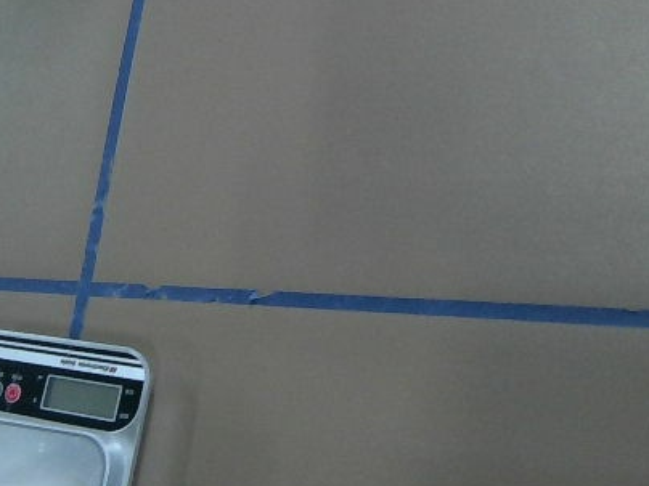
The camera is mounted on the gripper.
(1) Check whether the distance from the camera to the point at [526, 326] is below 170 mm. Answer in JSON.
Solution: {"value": false}
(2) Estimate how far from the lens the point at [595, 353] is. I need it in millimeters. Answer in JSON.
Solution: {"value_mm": 397}
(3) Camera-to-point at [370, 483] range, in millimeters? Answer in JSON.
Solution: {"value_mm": 410}
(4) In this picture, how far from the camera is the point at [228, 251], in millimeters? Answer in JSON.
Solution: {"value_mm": 478}
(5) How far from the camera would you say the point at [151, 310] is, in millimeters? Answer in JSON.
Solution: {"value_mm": 481}
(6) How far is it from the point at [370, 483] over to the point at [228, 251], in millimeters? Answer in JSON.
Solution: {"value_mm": 169}
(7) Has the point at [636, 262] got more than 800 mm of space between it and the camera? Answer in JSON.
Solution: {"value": false}
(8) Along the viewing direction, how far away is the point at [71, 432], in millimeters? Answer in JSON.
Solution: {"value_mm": 431}
